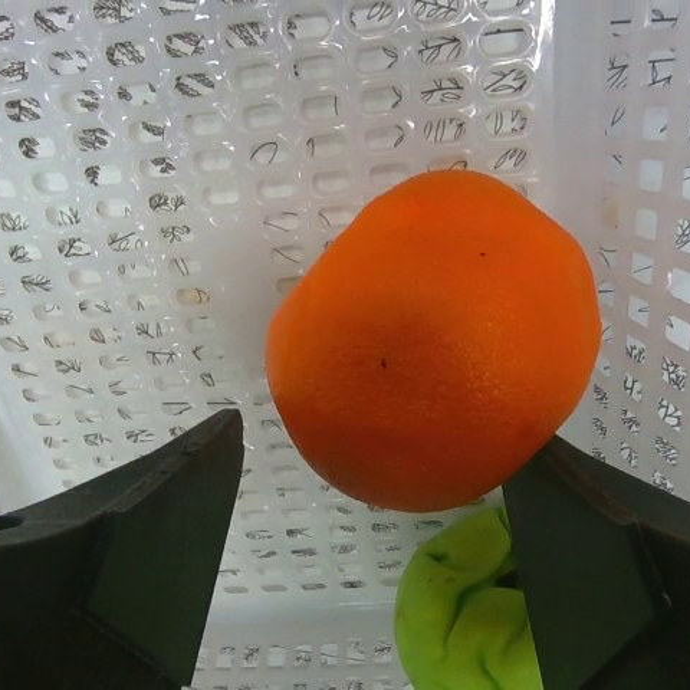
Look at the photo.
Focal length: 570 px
Input: Which is nearest the camera out of the orange and the basket?
Output: the orange
Input: What width must the gripper clear to close on the orange?
Output: 67 mm
Input: how far away is the green fruit from the camera in this shot
Output: 148 mm
Input: how far between the green fruit at (465,638) and the basket at (141,166)
Output: 155 mm
